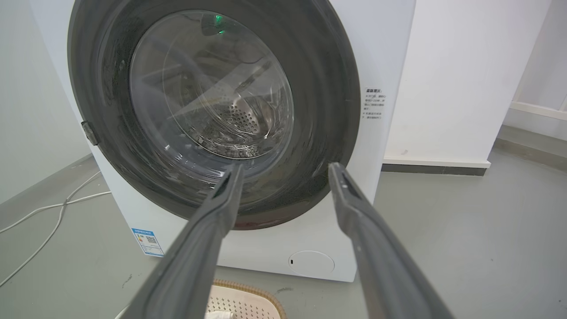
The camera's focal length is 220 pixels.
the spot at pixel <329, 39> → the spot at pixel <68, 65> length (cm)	43.2
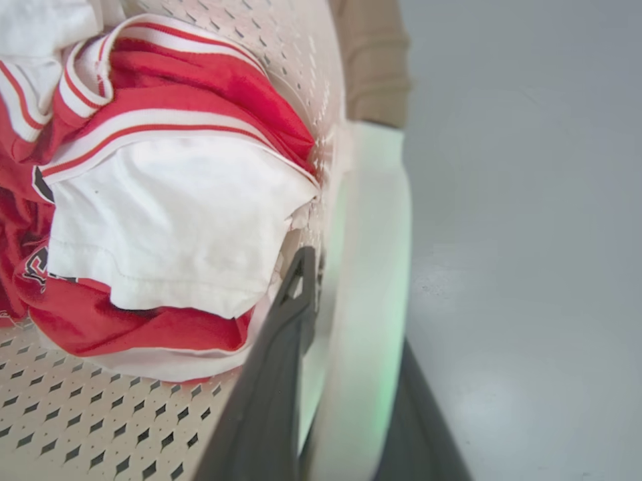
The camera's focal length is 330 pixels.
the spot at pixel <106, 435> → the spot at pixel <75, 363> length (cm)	5.3
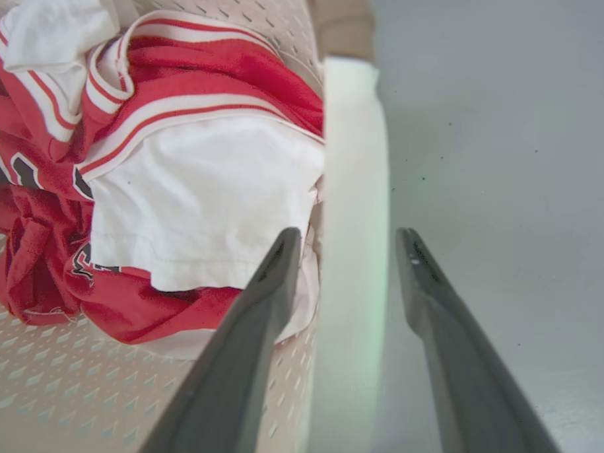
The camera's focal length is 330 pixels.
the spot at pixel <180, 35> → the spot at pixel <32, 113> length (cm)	9.4
